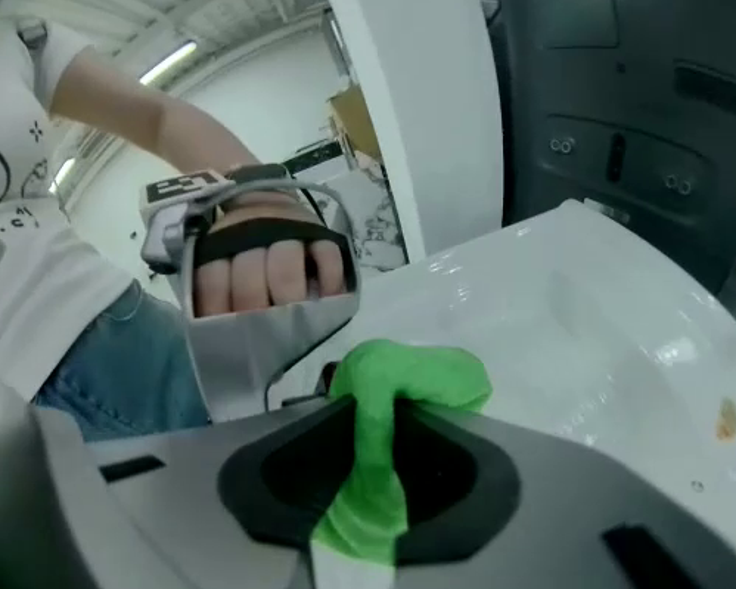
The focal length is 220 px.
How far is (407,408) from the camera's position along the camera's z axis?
0.306ft

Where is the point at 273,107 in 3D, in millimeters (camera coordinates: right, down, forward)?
(-1035, -2002, 1873)

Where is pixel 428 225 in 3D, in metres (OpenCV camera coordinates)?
(0.143, -0.165, 0.504)

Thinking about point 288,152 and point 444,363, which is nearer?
point 444,363

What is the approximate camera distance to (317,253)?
12.6cm

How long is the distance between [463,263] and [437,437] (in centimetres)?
22.6

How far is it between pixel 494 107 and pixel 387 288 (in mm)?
457

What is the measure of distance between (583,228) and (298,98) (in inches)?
109.82

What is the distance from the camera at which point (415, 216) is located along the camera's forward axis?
0.509 m

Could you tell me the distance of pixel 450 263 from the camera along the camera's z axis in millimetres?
258

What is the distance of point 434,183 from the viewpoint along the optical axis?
0.439 metres

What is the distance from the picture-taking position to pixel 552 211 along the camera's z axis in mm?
245

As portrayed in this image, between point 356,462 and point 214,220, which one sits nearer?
point 356,462

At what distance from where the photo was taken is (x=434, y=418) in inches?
3.11

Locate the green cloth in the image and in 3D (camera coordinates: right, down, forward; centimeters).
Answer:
(413, 380), at (2.1, 4.0, 9.9)

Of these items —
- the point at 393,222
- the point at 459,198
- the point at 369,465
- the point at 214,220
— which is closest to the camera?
the point at 369,465

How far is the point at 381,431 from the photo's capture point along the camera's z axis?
0.096 meters

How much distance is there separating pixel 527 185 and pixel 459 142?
8.17 inches
